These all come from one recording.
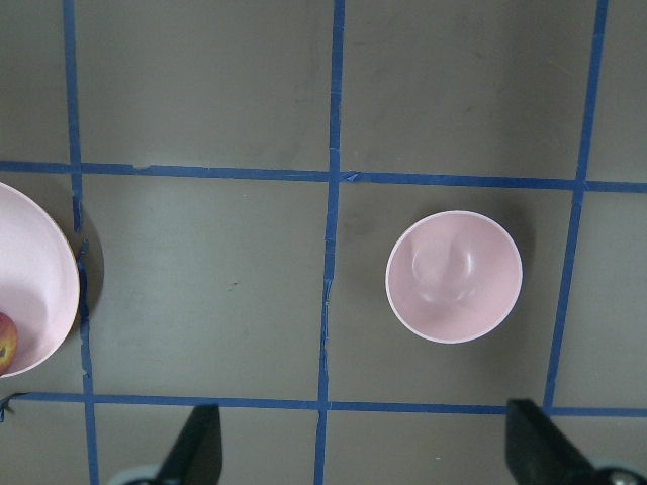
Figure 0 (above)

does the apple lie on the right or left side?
Left
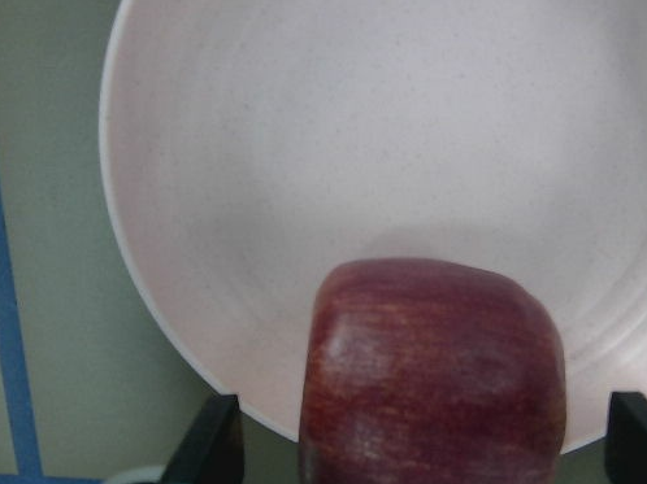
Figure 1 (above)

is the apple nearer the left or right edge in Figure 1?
Right
